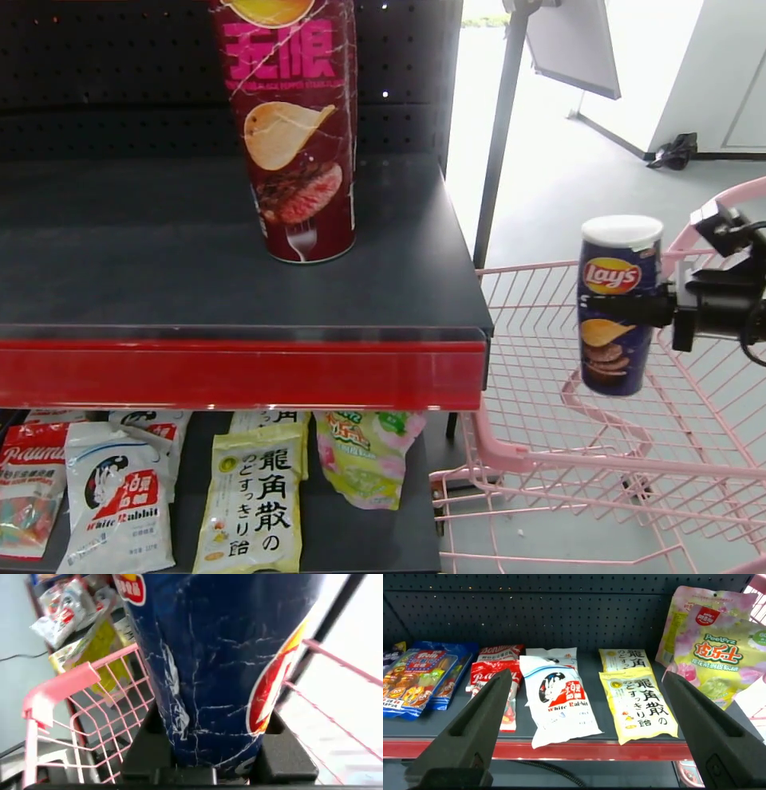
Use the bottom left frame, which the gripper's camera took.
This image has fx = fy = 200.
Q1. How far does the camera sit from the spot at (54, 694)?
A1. Somewhere near 19.9 centimeters.

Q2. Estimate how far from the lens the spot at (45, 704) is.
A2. Approximately 19.4 centimeters.

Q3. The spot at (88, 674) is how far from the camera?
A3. 20.5 centimeters, roughly.

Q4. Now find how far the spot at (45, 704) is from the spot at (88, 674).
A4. 4.9 centimeters

